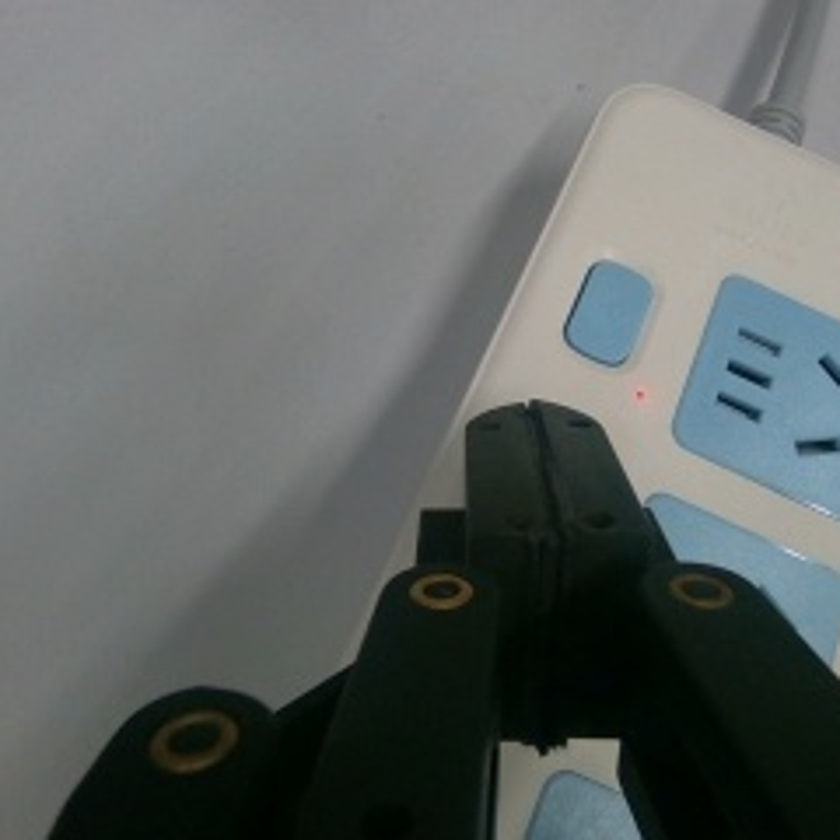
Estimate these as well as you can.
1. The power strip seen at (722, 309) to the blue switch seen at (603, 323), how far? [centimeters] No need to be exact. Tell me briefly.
~2 cm
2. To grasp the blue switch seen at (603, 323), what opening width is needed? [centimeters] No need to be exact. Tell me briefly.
Something like 1 cm.
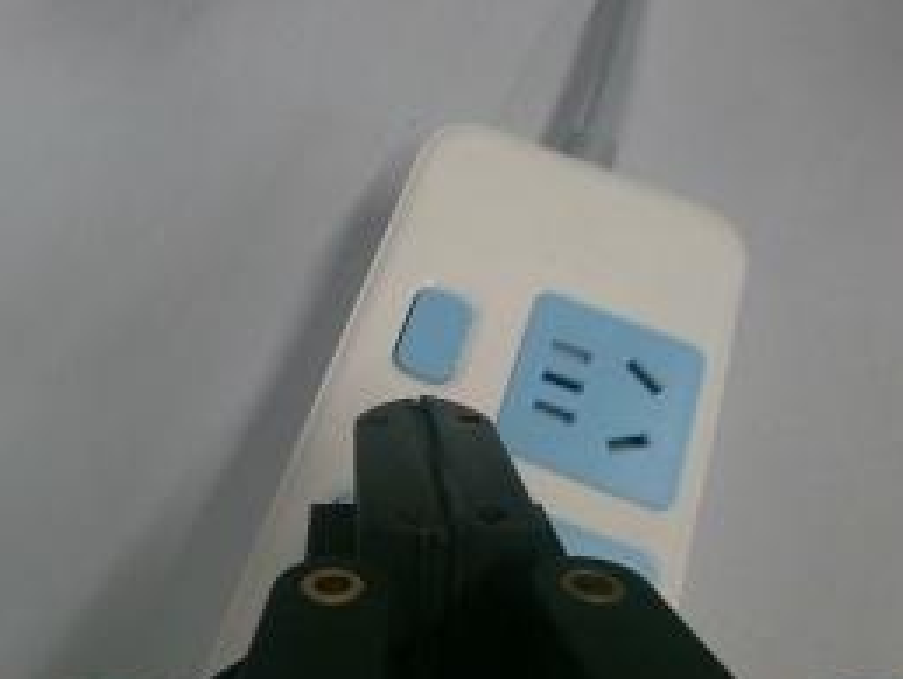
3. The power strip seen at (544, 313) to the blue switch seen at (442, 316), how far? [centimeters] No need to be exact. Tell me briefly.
~2 cm
